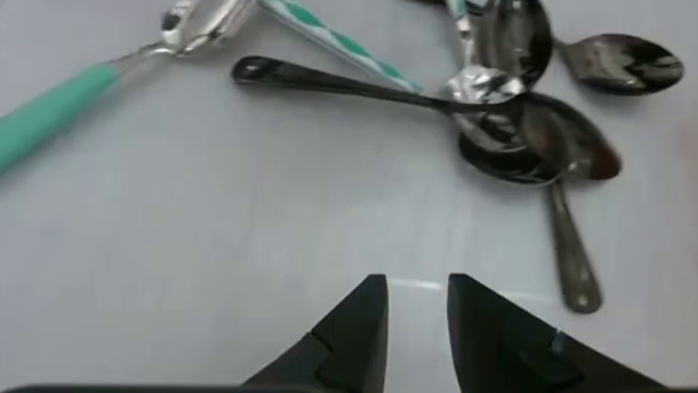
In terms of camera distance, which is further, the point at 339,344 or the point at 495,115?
the point at 495,115

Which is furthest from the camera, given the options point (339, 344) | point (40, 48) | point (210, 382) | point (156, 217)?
point (40, 48)

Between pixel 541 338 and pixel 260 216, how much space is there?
0.16 metres

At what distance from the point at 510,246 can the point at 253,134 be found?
5.27 inches

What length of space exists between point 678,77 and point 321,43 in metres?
0.18

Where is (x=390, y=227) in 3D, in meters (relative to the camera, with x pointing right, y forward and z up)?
(0.020, 0.213, -0.015)

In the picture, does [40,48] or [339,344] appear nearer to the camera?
[339,344]

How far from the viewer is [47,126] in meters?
0.21

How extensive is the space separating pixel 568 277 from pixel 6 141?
0.854ft

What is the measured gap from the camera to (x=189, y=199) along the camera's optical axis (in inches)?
8.52

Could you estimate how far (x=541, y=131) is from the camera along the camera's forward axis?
0.690 feet

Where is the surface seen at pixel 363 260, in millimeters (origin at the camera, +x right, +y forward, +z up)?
(7, 208, -29)

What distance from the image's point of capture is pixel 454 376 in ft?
0.63

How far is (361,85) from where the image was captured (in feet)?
0.74

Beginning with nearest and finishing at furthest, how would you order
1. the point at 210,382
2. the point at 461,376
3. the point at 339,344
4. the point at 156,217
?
1. the point at 339,344
2. the point at 461,376
3. the point at 210,382
4. the point at 156,217

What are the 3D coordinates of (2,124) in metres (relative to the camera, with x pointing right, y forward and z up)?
(-0.155, 0.213, 0.032)

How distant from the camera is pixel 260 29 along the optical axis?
0.24 meters

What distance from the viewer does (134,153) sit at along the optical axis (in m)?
0.22

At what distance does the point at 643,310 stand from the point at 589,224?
4.5 centimetres

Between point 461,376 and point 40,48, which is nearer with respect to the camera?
point 461,376

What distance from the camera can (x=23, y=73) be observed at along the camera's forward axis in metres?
0.23

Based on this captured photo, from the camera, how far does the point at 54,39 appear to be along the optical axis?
0.792 ft
